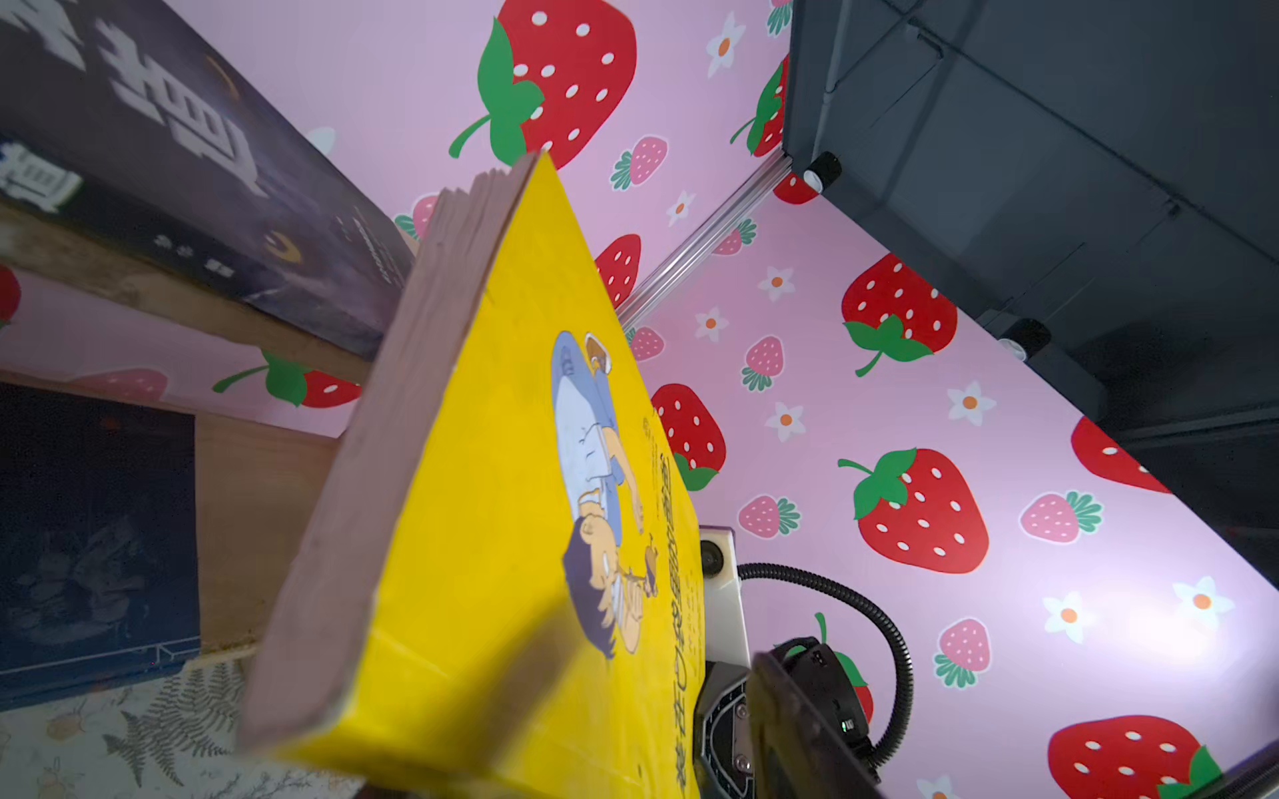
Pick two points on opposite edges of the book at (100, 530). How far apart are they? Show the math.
Physical size ≈ 13.4 cm
Endpoints: (100, 399), (100, 688)
Size in the image = 688 - 399 = 289 px
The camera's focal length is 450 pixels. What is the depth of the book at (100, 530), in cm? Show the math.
Distance = focal length * physical size / size in the image = 450 * 13.4 / 289 = 20.9 cm
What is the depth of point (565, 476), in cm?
9.4
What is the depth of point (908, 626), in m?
0.669
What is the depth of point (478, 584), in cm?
6.1
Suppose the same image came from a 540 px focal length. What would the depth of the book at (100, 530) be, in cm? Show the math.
Distance = focal length * physical size / size in the image = 540 * 13.4 / 289 = 25.0 cm
